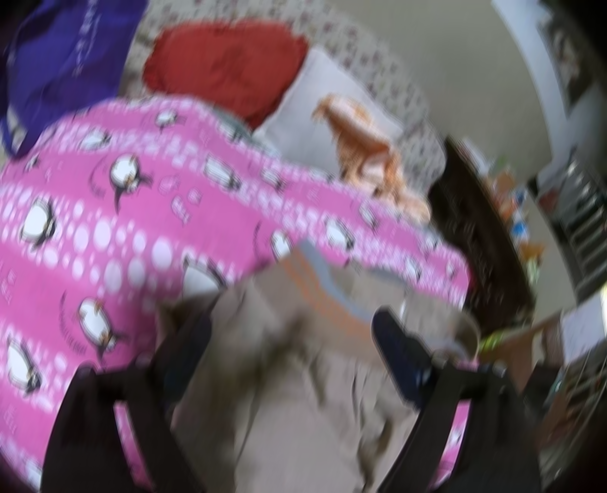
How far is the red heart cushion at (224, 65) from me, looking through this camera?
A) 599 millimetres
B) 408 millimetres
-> B) 408 millimetres
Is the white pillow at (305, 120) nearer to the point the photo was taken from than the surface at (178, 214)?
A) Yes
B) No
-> B) No
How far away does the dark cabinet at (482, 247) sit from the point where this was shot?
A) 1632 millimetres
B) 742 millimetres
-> B) 742 millimetres
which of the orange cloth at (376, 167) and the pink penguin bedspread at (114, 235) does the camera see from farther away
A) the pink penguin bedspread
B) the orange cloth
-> B) the orange cloth
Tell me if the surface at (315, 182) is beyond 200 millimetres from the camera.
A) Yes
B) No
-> A) Yes
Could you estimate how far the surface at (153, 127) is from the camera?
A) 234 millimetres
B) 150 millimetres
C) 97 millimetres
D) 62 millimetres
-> A) 234 millimetres
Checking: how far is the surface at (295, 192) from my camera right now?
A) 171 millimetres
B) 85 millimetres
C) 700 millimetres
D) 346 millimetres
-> D) 346 millimetres
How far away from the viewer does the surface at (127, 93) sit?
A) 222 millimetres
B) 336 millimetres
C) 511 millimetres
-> B) 336 millimetres
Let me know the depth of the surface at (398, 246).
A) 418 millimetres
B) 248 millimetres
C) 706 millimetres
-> A) 418 millimetres
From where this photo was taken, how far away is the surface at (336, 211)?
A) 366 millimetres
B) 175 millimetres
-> A) 366 millimetres
